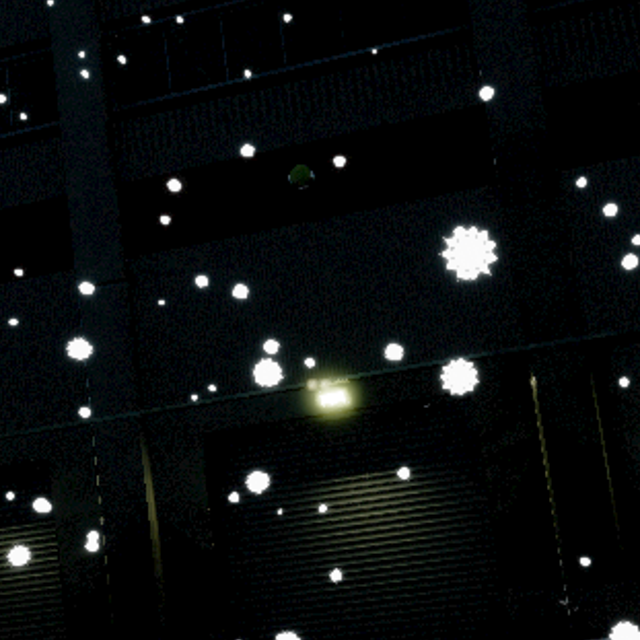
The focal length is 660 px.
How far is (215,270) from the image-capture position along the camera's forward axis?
1284 centimetres

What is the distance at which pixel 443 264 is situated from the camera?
463 inches

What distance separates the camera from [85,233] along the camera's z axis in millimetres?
13444

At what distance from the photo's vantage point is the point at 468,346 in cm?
1131

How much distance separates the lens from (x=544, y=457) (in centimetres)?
1037

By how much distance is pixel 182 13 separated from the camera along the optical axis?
14240 millimetres

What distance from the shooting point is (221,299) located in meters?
12.7

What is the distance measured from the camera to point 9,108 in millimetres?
14924
